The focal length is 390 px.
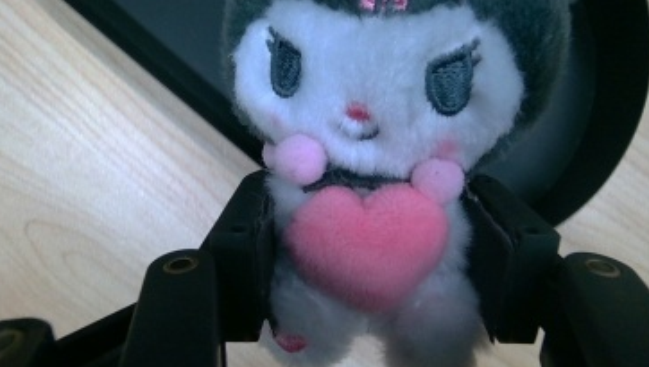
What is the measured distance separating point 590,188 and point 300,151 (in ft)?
0.451

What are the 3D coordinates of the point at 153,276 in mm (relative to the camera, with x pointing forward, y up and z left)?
(64, -15, 28)

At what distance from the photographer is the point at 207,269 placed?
0.066 meters

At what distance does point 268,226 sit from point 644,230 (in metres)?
0.194

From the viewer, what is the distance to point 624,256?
0.181m

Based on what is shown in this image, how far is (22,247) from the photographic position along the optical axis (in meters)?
0.178

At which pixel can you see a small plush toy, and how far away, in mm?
(372, 149), 64 mm

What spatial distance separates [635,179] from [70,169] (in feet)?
0.854

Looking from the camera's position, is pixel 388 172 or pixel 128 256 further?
pixel 128 256

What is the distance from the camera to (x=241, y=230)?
0.071m

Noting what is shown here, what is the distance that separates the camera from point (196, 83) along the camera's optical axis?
0.568 ft

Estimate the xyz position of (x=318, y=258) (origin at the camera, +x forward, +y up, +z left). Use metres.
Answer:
(0.066, -0.013, 0.001)

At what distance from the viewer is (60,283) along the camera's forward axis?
179mm

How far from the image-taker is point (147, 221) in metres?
0.178

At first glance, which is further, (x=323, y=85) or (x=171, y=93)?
(x=171, y=93)

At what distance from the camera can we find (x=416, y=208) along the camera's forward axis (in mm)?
63

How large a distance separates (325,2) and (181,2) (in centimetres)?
13.8
